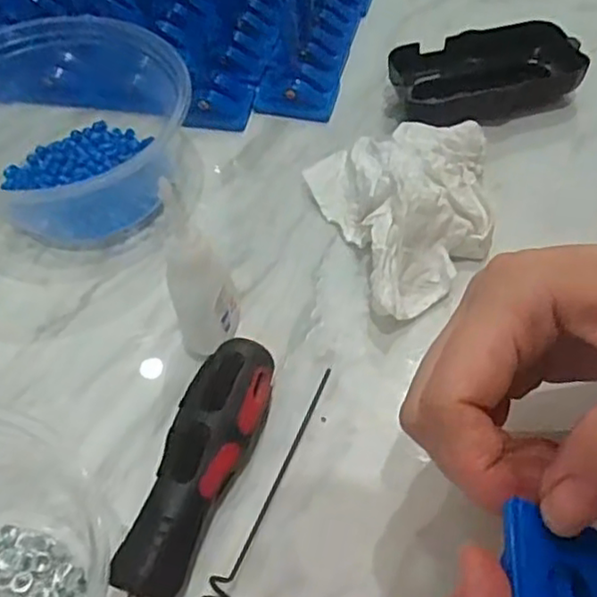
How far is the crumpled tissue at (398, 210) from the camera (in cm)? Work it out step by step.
Endpoints: (359, 139), (443, 298)
True span ≈ 8.6 cm
Span in pixels = √((443 − 359)² + (298 − 139)²) = 180 px
Focal length ≈ 660 px
Distance from the camera = focal length × true span / span in pixels = 660 × 8.6 / 180 = 31.5 cm
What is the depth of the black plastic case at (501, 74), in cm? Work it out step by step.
Endpoints: (393, 89), (589, 59)
True span ≈ 11.3 cm
Span in pixels = √((589 − 393)² + (89 − 59)²) = 198 px
Distance from the camera = focal length × true span / span in pixels = 660 × 11.3 / 198 = 37.7 cm
